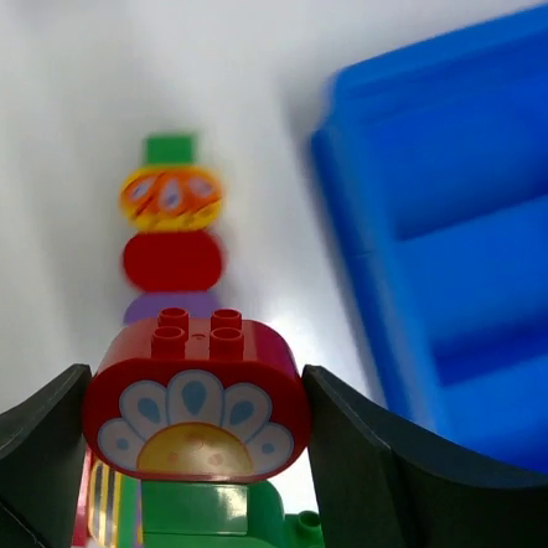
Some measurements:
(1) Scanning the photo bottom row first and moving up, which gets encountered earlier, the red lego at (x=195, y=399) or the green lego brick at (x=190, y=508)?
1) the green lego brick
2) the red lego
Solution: 1) the green lego brick
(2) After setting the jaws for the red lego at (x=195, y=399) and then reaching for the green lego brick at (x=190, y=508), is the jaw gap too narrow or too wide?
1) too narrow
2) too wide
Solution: 2) too wide
